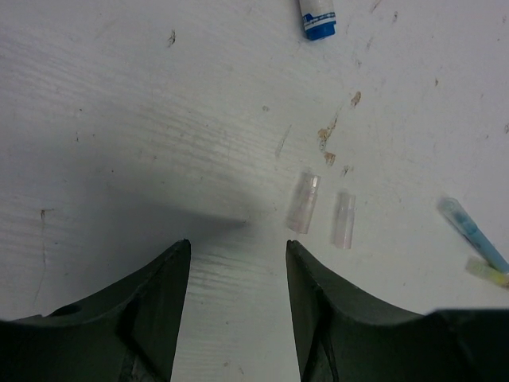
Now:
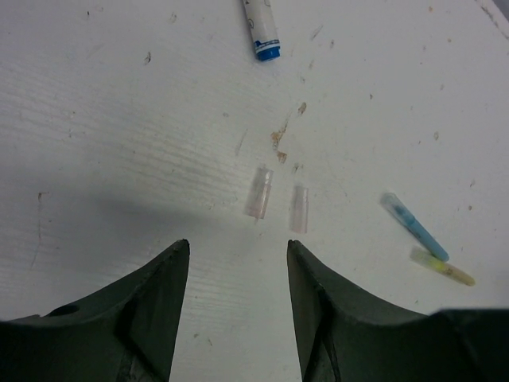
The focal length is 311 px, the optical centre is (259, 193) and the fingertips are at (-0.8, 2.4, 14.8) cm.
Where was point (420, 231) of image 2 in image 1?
[481, 241]
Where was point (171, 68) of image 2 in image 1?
[200, 50]
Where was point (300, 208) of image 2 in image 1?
[344, 218]
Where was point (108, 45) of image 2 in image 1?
[122, 22]
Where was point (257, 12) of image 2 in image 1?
out of view
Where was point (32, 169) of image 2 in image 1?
[31, 181]
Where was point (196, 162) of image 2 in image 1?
[229, 168]
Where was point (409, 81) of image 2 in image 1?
[483, 62]
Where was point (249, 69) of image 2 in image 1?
[295, 51]
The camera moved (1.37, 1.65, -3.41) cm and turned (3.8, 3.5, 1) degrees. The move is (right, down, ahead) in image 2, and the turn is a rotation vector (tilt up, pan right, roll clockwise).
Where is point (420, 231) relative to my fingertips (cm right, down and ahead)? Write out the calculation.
In image 1: (481, 241)
Lens distortion: small
Corrected for the turn = (481, 241) rotated by (-3.8, -3.5, -1) degrees = (457, 256)
Disparity in x = 457 - 420 = 37 px
Pixels from centre = 457 - 259 = 198 px
Depth = (focal length · move right - pixels from centre · move ahead) / disparity = (311 · 1.37 - 198 · (-3.41)) / 37 = (426.07 - (-675.18)) / 37 = 1101.25 / 37 = 29.8 cm
Right of the camera = (x - centre x) · depth / focal length = (420 - 259) · 29.8 / 311 = 15.4 cm
Down from the camera = (y - centre y) · depth / focal length = (231 - 193) · 29.8 / 311 = 3.6 cm
Offset = (right, down, depth) - fingertips = (15.4, 3.6, 29.8) - (-0.8, 2.4, 14.8) = (16.2, 1.2, 15.0) cm
Between the fingers? no
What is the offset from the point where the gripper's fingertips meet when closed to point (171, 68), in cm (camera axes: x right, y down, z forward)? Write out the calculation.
In image 1: (200, 50)
Lens distortion: small
Corrected for the turn = (200, 50) rotated by (-3.8, -3.5, -1) degrees = (180, 74)
Disparity in x = 180 - 171 = 9 px, too small to triangulate
Depth ≈ 17.4 cm
Right of the camera = (x - centre x) · depth / focal length = (171 - 259) · 17.4 / 311 = -4.9 cm
Down from the camera = (y - centre y) · depth / focal length = (68 - 193) · 17.4 / 311 = -7.0 cm
Offset = (right, down, depth) - fingertips = (-4.9, -7.0, 17.4) - (-0.8, 2.4, 14.8) = (-4.1, -9.4, 2.6) cm
Between the fingers? no
